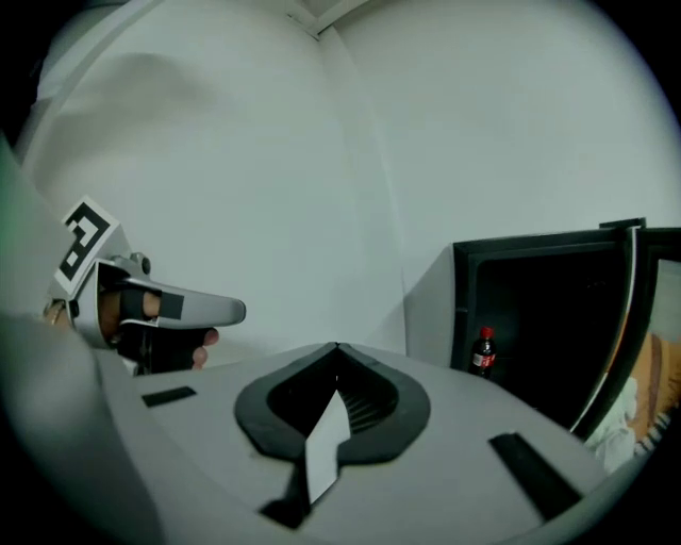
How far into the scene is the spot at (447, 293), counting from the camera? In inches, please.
about 21.2 inches
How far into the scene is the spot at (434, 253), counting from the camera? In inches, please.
about 21.3 inches
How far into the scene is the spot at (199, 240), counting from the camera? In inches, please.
about 9.4 inches
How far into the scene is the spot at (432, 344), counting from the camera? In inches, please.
about 23.2 inches
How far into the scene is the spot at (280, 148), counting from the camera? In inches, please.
about 14.8 inches
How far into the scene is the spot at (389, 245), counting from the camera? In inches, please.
about 22.8 inches
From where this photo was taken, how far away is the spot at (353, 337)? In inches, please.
about 23.0 inches
